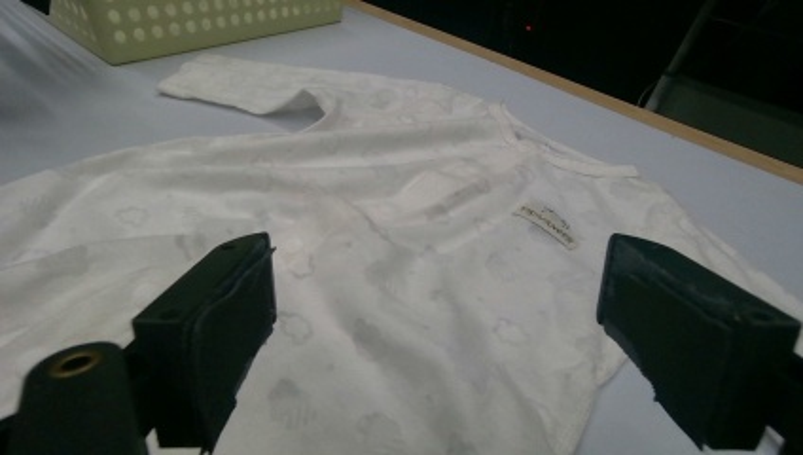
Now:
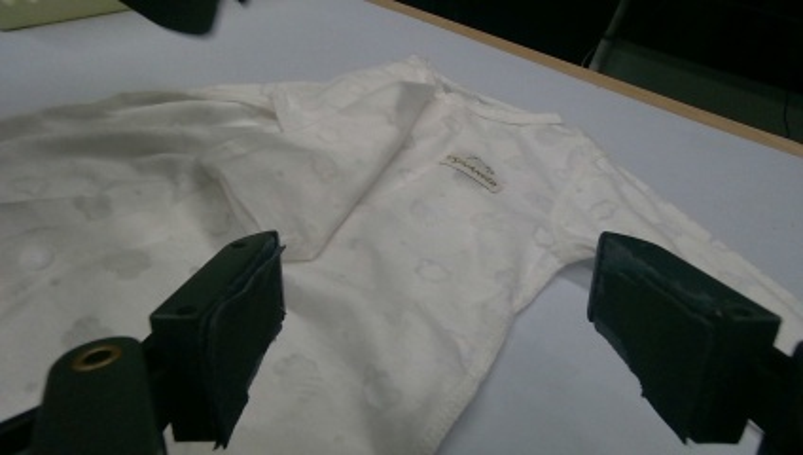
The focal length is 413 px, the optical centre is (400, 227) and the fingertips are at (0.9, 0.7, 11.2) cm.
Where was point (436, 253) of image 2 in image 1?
[514, 312]
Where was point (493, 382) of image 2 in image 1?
out of view
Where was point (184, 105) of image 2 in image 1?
[269, 141]
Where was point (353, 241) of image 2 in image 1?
[434, 293]
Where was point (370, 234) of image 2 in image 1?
[450, 286]
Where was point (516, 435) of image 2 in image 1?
out of view
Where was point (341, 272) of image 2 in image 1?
[425, 325]
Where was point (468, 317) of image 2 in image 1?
[550, 387]
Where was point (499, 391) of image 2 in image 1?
out of view
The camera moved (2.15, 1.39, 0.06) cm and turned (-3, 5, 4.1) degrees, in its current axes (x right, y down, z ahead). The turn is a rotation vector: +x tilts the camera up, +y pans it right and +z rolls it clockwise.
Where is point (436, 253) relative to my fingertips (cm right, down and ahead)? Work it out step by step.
In image 1: (514, 312)
Lens distortion: small
Without the rotation = (514, 312) rotated by (3, -5, -4.1) degrees = (480, 281)
Shift in x = 480 − 436 = 44 px
Pixels from centre = 480 − 400 = 80 px
Depth = (focal length × move right − pixels from centre × move ahead) ÷ shift = (413 × 2.15 − 80 × 0.06) ÷ 44 = (887.95 − 4.8) ÷ 44 = 883.15 ÷ 44 = 20.1 cm
Right of the camera = (x − centre x) × depth ÷ focal length = (436 − 400) × 20.1 ÷ 413 = 1.8 cm
Down from the camera = (y − centre y) × depth ÷ focal length = (253 − 227) × 20.1 ÷ 413 = 1.3 cm
From the fingertips = (right, down, depth) − fingertips = (1.8, 1.3, 20.1) − (0.9, 0.7, 11.2) = (0.9, 0.6, 8.9) cm
Between the fingers? no
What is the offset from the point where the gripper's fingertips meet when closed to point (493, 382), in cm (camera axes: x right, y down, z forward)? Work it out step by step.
In image 1: out of view, so can't triangulate
Estimated depth ≈ 15.6 cm
Right of the camera = (x − centre x) × depth ÷ focal length = (493 − 400) × 15.6 ÷ 413 = 3.5 cm
Down from the camera = (y − centre y) × depth ÷ focal length = (382 − 227) × 15.6 ÷ 413 = 5.9 cm
From the fingertips = (right, down, depth) − fingertips = (3.5, 5.9, 15.6) − (0.9, 0.7, 11.2) = (2.6, 5.2, 4.4) cm
Between the fingers? no
